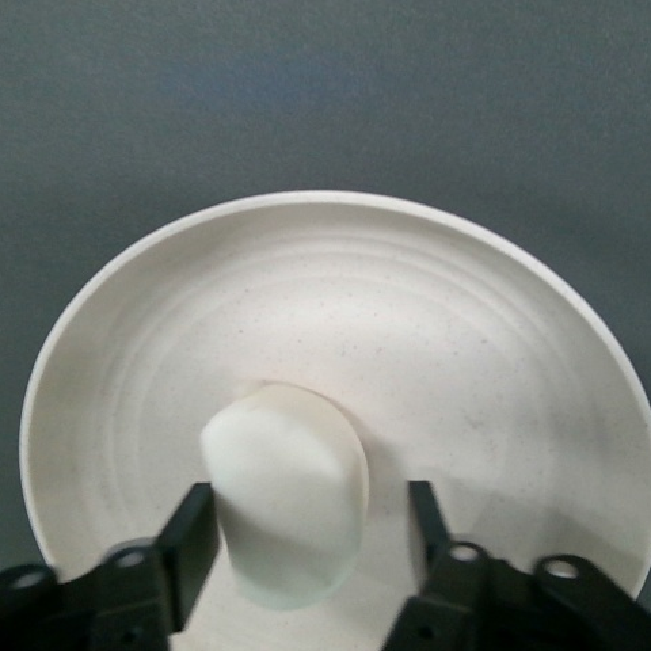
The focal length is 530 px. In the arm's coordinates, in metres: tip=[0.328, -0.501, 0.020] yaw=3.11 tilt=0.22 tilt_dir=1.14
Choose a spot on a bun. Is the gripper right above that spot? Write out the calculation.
Bun: at (288, 488)
Spot straight below the gripper: (313, 529)
Offset right in the picture: about -0.004 m
Offset up in the picture: about 0.022 m
Picture right, in the arm's axes = (cos(yaw), sin(yaw)) = (cos(3.11), sin(3.11)) = (-1.000, 0.032)
Picture up, in the arm's axes = (-sin(yaw), cos(yaw)) = (-0.032, -1.000)
Move = offset right * picture right + offset up * picture up = -0.004 * (-1.000, 0.032) + 0.022 * (-0.032, -1.000) = (0.003, -0.022) m
New position = tip + move = (0.328, -0.501) + (0.003, -0.022) = (0.331, -0.523) m
Length of the move = sqrt(0.003^2 + (-0.022)^2) = 0.022 m
Lined up (within 0.02 m)? 0.022 >= 0.02, so no
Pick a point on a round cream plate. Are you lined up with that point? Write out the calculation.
Round cream plate: at (450, 339)
Spot straight below the gripper: (313, 529)
Offset right in the picture: about 0.043 m
Offset up in the picture: about 0.055 m
Picture right, in the arm's axes = (cos(yaw), sin(yaw)) = (cos(3.11), sin(3.11)) = (-1.000, 0.032)
Picture up, in the arm's axes = (-sin(yaw), cos(yaw)) = (-0.032, -1.000)
Move = offset right * picture right + offset up * picture up = 0.043 * (-1.000, 0.032) + 0.055 * (-0.032, -1.000) = (-0.045, -0.054) m
New position = tip + move = (0.328, -0.501) + (-0.045, -0.054) = (0.283, -0.555) m
Length of the move = sqrt((-0.045)^2 + (-0.054)^2) = 0.070 m
Lined up (within 0.02 m)? 0.070 >= 0.02, so no
